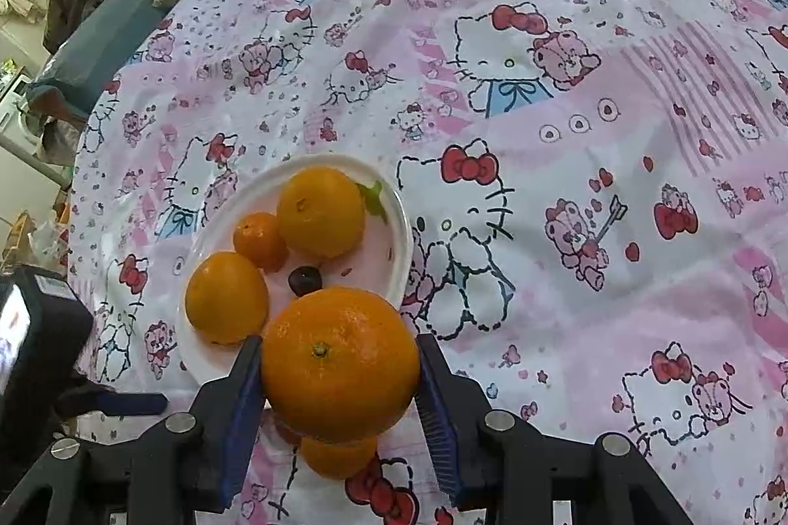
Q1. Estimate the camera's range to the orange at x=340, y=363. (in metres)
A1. 0.094 metres

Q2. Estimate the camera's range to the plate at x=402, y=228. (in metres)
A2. 0.248 metres

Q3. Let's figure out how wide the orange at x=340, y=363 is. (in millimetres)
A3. 40 millimetres

